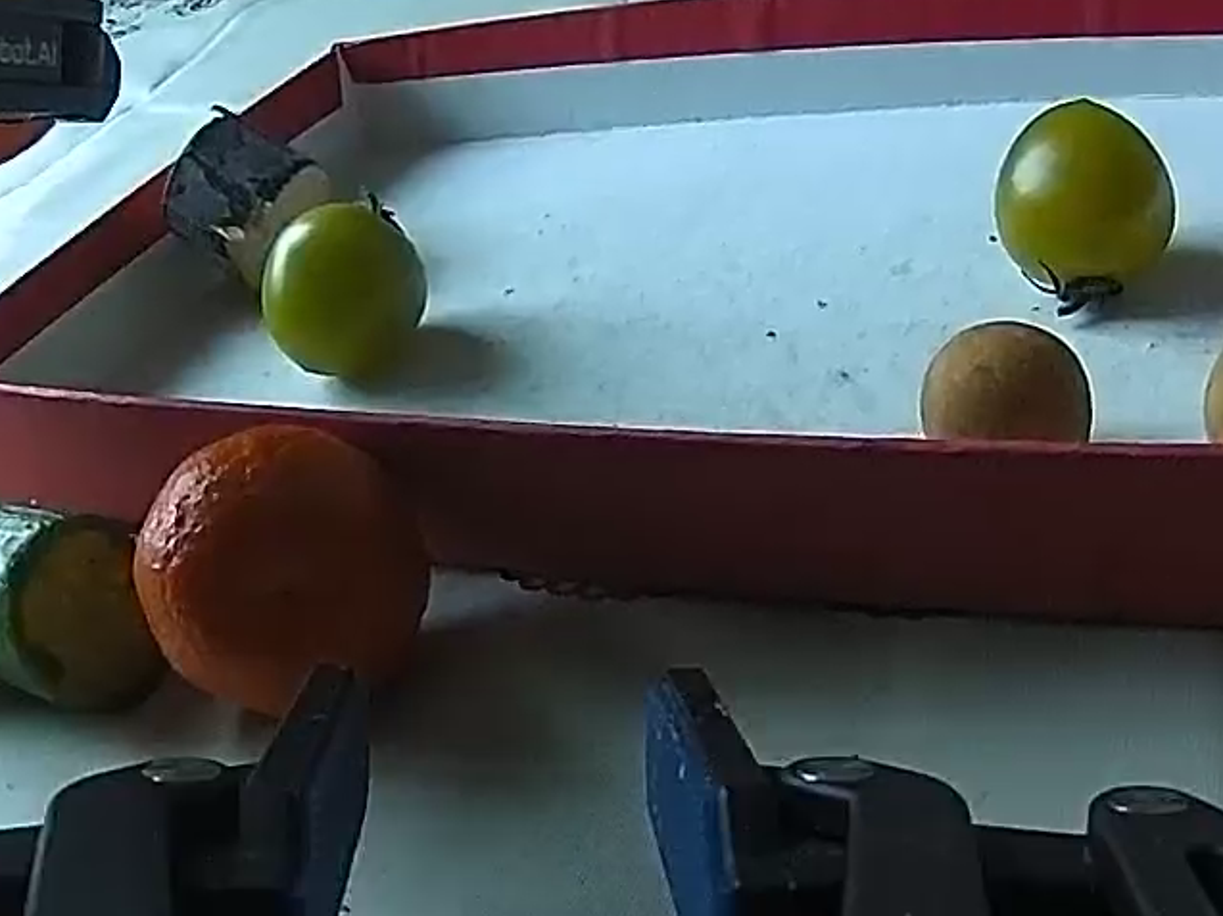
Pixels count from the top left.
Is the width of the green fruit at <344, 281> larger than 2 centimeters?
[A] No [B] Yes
[B]
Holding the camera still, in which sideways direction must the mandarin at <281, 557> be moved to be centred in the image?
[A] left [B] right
[B]
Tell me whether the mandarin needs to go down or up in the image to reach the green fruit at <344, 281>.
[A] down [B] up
[B]
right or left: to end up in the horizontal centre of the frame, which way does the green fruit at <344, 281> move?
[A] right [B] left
[A]
